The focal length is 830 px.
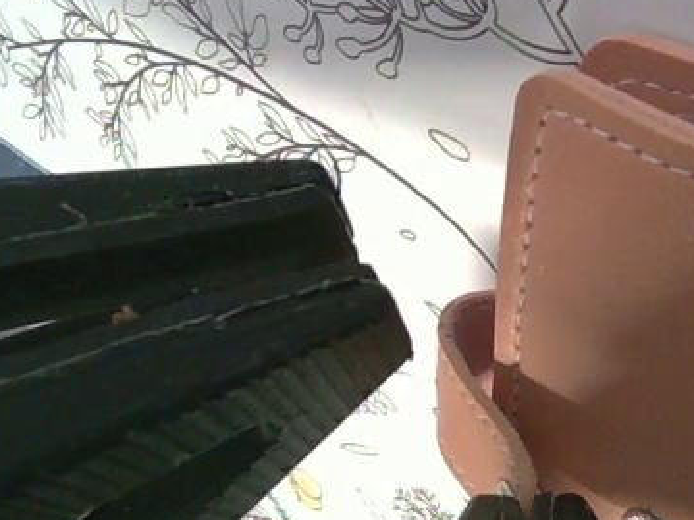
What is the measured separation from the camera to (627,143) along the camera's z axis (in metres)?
0.072

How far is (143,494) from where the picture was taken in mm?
86

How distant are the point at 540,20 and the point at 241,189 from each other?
3.9 centimetres

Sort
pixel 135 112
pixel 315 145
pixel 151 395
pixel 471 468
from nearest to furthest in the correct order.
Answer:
pixel 151 395 < pixel 471 468 < pixel 315 145 < pixel 135 112

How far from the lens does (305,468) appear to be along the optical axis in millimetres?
192

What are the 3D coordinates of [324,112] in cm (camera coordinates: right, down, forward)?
(-0.3, -2.2, 12.5)

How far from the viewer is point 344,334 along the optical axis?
0.242 feet

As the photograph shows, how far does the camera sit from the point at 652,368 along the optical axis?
0.262 feet

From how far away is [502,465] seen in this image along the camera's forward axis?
0.322ft

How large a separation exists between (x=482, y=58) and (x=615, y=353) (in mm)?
40

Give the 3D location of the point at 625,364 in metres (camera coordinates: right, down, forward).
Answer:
(0.029, 0.011, 0.083)

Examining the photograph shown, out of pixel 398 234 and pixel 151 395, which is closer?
pixel 151 395

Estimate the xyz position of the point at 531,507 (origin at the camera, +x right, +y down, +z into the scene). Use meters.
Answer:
(0.020, 0.027, 0.087)

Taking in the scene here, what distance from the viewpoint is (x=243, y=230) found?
0.261 feet

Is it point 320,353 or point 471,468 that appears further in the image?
point 471,468

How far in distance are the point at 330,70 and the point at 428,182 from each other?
21 millimetres

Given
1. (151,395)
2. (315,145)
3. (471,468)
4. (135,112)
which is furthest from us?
(135,112)

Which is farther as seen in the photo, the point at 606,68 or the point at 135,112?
the point at 135,112

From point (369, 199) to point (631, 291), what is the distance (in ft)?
0.188

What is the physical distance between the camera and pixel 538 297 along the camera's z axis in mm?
89

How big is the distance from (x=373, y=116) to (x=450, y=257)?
0.92 inches

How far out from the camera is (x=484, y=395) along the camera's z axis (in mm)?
102

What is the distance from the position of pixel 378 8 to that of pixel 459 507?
0.095 metres
